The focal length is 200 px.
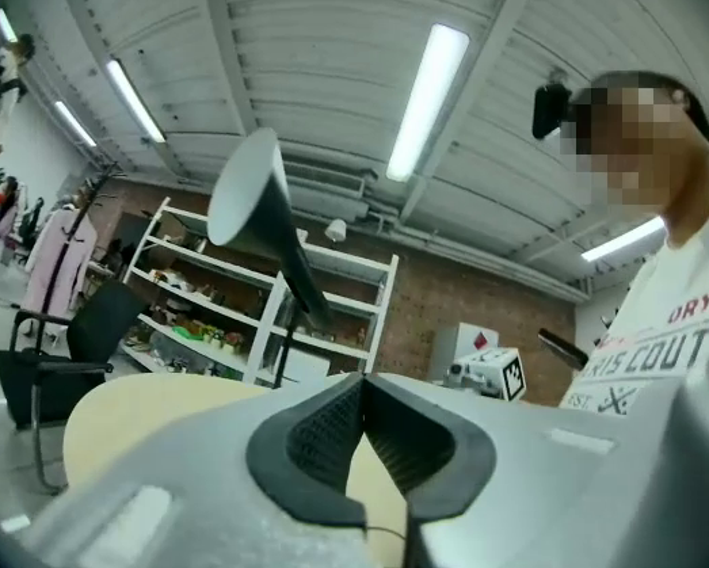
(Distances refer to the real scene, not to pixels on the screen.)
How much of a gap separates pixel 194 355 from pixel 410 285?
2.814 meters

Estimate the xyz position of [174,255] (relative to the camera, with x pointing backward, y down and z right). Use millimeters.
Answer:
(-2324, -377, -2546)

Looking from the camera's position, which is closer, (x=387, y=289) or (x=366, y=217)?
(x=387, y=289)

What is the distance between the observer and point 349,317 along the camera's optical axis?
239.0 centimetres

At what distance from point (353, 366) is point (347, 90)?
2693 millimetres

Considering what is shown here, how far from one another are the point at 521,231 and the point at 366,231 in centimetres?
202.0

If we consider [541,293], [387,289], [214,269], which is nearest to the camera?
[387,289]

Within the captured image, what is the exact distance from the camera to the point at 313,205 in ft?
8.131

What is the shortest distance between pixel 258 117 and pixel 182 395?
97.01 inches

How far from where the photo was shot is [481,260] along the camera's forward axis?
8.025ft

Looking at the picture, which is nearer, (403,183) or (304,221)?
(403,183)

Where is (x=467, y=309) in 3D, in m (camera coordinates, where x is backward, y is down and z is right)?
(-2.529, 0.356, 1.506)

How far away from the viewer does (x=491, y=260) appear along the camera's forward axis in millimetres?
2349

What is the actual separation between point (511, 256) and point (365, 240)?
222.4cm

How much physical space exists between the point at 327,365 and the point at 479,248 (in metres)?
2.669

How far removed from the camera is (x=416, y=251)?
2.702 m

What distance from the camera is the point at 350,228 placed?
268.5cm

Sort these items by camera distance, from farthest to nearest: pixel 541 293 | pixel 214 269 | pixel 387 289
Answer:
pixel 541 293 → pixel 214 269 → pixel 387 289

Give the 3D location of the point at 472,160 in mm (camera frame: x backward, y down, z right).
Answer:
(-1536, -1128, 1085)

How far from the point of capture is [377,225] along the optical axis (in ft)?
8.307

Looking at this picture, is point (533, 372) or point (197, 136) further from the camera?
point (533, 372)

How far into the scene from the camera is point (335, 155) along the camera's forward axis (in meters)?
1.807

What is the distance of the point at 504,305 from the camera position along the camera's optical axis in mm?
2567
